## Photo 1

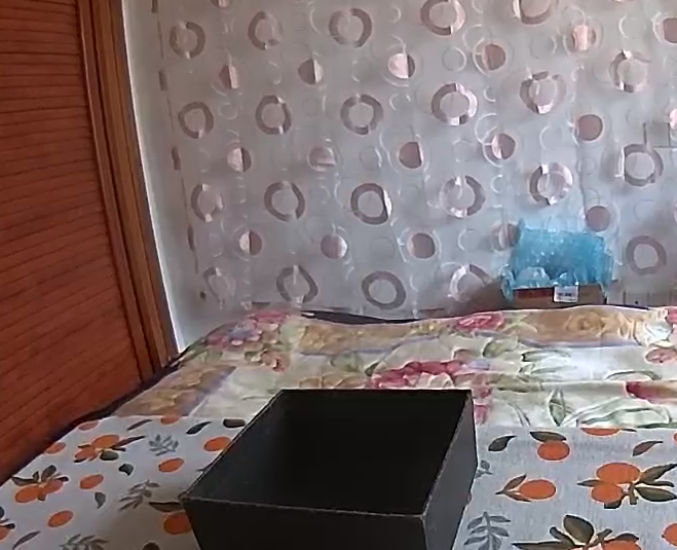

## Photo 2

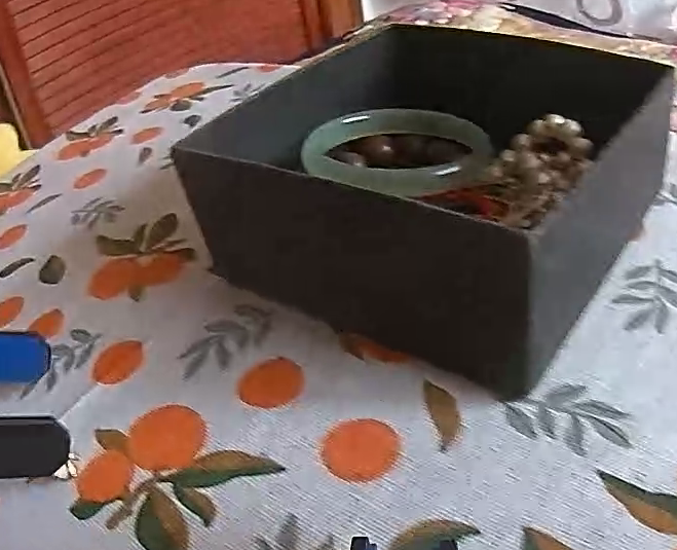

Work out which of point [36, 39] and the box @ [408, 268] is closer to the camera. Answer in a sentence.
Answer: Between point [36, 39] and the box @ [408, 268], the one that comes first in depth is the box @ [408, 268].
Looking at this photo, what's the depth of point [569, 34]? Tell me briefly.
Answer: The distance from the camera to point [569, 34] is 1.26 metres.
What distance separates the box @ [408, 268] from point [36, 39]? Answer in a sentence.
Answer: A string stretched from the box @ [408, 268] to point [36, 39] would measure 0.92 metres.
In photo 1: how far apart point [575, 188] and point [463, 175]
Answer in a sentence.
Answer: Measured in 3D, the distance from point [575, 188] to point [463, 175] is 0.39 metres.
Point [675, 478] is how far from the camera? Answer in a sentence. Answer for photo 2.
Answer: From the look of it, point [675, 478] is 0.14 metres from the camera.
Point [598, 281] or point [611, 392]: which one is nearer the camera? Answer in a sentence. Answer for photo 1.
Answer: Between point [598, 281] and point [611, 392], the one more in the foreground is point [611, 392].
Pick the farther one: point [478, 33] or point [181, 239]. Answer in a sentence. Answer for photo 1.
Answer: Out of point [478, 33] and point [181, 239], the one further from the camera is point [181, 239].
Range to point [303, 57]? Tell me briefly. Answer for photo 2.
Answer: The camera is separated from point [303, 57] by 1.29 metres.
